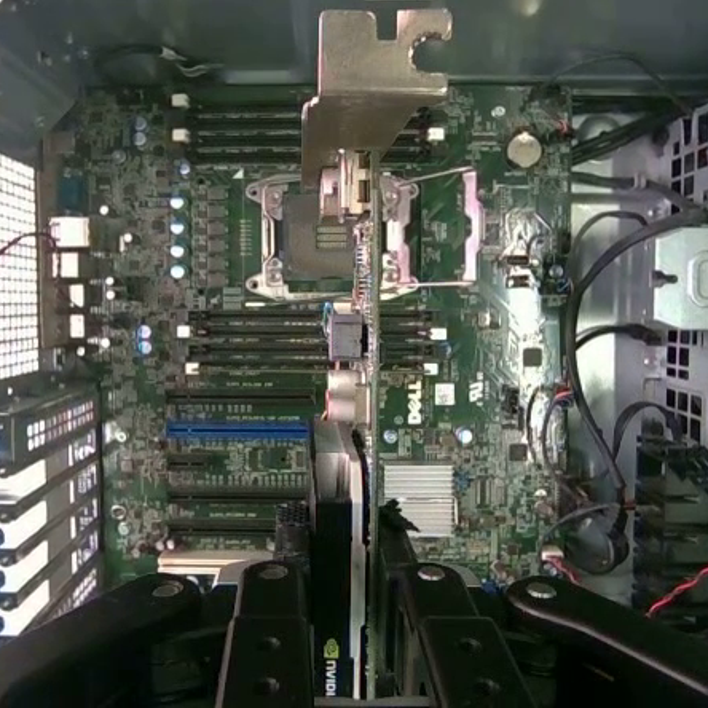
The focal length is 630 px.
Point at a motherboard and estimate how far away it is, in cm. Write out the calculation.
Pixel: (220, 332)
Opposite edges: (74, 335), (559, 333)
Size in the image = sqrt((559 - 74)**2 + (335 - 333)**2) = 485 px
Actual size ~ 28.9 cm
Depth = focal length * actual size / size in the image = 630 * 28.9 / 485 = 37.5 cm
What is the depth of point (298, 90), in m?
0.371
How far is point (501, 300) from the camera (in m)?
0.376
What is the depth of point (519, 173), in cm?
37.2
